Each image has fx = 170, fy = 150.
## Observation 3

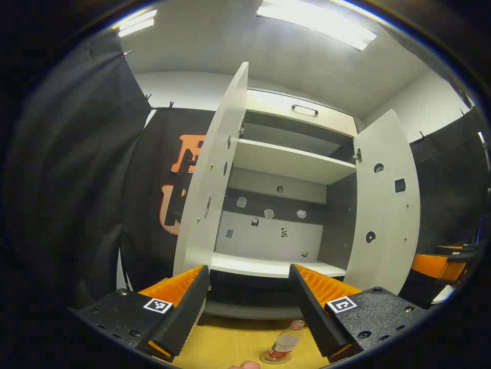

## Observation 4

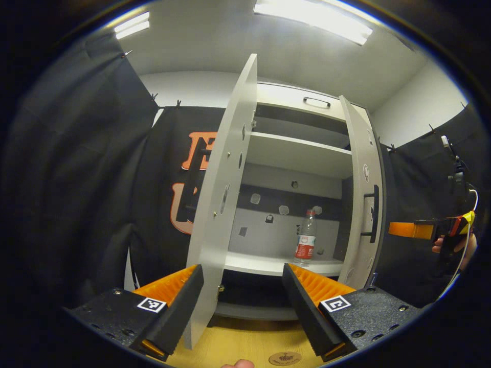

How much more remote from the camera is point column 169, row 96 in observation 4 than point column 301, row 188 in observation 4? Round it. 84 centimeters
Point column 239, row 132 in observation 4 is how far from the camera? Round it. 31 centimeters
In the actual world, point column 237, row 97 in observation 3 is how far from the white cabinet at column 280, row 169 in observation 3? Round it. 44 centimeters
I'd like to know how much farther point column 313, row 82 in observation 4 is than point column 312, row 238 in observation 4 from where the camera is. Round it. 111 centimeters
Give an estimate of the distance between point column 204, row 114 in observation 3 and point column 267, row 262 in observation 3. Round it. 114 centimeters
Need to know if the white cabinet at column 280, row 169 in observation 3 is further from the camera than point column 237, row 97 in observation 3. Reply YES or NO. YES
